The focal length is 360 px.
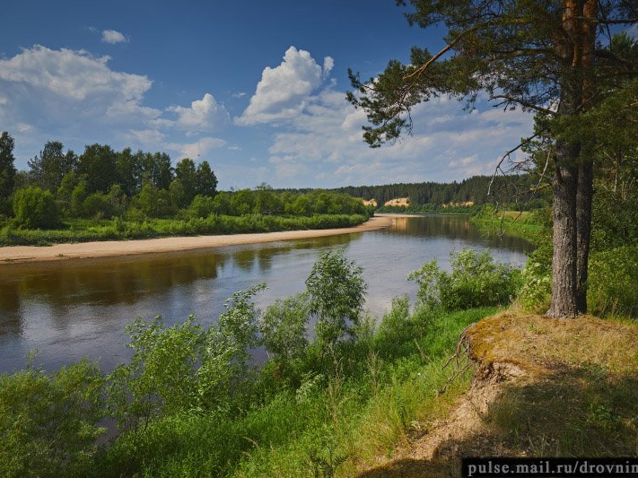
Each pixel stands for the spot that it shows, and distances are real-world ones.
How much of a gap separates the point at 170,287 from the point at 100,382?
18418 mm

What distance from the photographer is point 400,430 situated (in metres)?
4.84

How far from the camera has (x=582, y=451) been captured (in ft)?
11.9

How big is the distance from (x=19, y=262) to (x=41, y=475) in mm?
38585

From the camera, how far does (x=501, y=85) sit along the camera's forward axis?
7.79m

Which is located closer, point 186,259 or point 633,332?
point 633,332

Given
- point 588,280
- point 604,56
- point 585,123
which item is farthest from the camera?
point 588,280

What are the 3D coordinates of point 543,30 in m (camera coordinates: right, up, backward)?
(4.01, 3.74, -6.38)

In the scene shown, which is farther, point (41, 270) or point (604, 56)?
point (41, 270)

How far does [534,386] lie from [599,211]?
36.1 ft

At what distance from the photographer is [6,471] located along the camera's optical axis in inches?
205

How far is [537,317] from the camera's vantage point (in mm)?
7566

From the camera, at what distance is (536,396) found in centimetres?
470

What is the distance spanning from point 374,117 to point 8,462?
9.01 meters

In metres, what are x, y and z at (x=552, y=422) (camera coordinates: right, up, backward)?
(2.75, -2.16, -4.20)

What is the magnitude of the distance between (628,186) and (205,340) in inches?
630

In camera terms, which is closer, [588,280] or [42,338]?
[588,280]

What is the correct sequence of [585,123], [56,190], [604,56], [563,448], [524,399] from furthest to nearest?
[56,190] > [604,56] > [585,123] > [524,399] > [563,448]

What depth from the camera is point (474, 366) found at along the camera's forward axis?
6.57 metres

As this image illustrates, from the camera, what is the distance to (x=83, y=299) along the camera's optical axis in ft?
72.5

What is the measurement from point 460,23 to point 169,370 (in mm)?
10005

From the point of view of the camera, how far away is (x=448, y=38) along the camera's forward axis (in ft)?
24.0

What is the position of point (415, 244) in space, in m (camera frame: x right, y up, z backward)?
(13.90, -0.77, -51.49)
